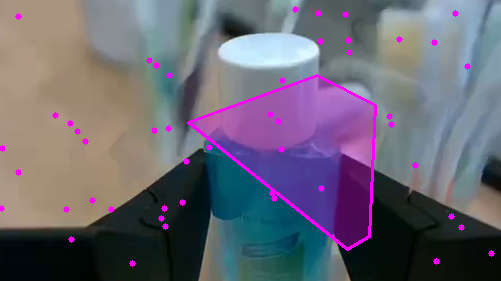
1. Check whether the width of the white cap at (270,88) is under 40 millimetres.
Yes
